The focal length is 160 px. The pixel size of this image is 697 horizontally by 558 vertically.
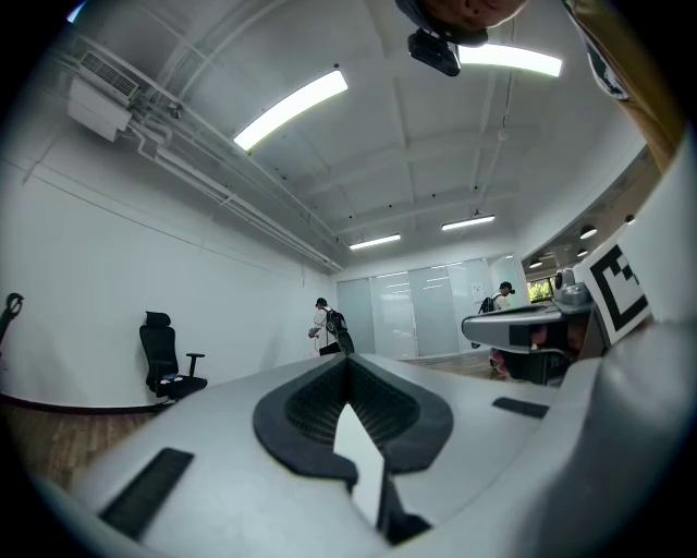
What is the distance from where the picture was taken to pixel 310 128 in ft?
6.169

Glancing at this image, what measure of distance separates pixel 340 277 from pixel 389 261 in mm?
1571

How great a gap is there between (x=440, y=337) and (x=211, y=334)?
4.630 metres

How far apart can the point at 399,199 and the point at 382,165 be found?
1.339 m

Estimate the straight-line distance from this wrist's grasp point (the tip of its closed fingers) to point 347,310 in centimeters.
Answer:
474.4

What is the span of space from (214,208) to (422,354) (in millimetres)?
5252

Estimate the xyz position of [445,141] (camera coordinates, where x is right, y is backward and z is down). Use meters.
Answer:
(1.666, -2.025, -2.245)

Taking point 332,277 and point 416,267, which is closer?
point 416,267

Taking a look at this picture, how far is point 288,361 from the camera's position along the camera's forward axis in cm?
293.8

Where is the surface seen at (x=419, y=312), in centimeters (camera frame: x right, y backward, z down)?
(191.7, -399.5, 94.8)

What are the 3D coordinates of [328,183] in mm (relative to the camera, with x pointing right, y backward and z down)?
(-314, -2727, -1661)

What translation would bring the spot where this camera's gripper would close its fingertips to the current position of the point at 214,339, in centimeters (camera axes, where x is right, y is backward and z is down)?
(-177.9, -167.1, 80.6)

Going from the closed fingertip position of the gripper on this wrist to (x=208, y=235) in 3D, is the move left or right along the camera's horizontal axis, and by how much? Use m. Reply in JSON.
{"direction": "left", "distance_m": 1.966}

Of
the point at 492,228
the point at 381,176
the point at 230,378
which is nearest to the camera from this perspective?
the point at 230,378

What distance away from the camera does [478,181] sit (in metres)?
2.818

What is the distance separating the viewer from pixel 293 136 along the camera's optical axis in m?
1.972

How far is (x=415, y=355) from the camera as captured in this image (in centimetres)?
377.2

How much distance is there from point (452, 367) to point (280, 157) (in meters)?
5.020

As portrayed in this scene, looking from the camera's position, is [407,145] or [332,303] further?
[332,303]

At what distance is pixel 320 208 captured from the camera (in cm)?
372.9

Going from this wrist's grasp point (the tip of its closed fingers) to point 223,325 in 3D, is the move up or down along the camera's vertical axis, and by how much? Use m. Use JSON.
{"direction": "down", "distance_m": 0.648}

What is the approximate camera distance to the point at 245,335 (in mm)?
2257

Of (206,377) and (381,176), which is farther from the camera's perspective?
(381,176)

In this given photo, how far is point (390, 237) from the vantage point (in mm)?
3476

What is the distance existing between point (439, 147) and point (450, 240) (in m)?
2.684

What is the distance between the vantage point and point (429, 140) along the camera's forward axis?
6.821 ft

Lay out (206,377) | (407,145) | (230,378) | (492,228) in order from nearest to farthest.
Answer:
(206,377) → (230,378) → (407,145) → (492,228)
